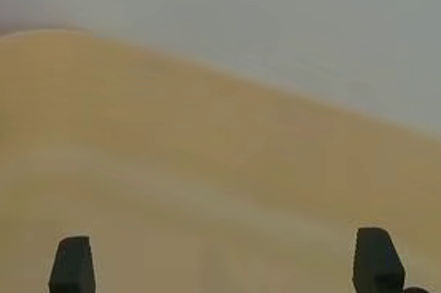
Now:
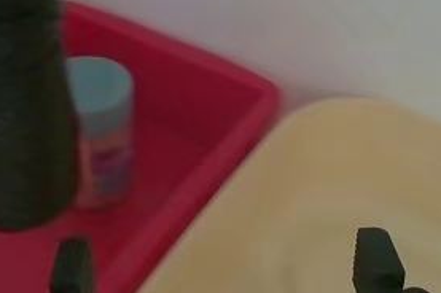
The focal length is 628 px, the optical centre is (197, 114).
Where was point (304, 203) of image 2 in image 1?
[9, 160]
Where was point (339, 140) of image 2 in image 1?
[41, 82]
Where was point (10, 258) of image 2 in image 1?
out of view
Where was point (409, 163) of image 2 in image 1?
[123, 100]
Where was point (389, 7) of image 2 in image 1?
out of view
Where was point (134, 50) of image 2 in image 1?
out of view
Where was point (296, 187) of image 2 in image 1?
out of view
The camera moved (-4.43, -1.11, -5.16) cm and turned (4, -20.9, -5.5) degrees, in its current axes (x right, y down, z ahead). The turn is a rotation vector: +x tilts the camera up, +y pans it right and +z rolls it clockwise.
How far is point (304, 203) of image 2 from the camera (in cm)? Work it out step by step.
Same point in image 1: (9, 160)
Lens distortion: small
Corrected for the turn = (9, 160) rotated by (-4, 20.9, 5.5) degrees = (237, 195)
Parallax in x = 237 - 304 = -67 px
Pixels from centre = 237 - 197 = 40 px
Depth = (focal length · move right - pixels from centre · move ahead) / parallax = (628 · (-4.43) - 40 · (-5.16)) / (-67) = (-2782.04 - (-206.4)) / (-67) = -2575.64 / (-67) = 38.4 cm
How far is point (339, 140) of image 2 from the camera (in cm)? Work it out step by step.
Same point in image 1: (41, 82)
Lens distortion: small
Corrected for the turn = (41, 82) rotated by (-4, 20.9, 5.5) degrees = (275, 123)
Parallax in x = 275 - 339 = -64 px
Pixels from centre = 275 - 197 = 78 px
Depth = (focal length · move right - pixels from centre · move ahead) / parallax = (628 · (-4.43) - 78 · (-5.16)) / (-64) = (-2782.04 - (-402.48)) / (-64) = -2379.56 / (-64) = 37.2 cm
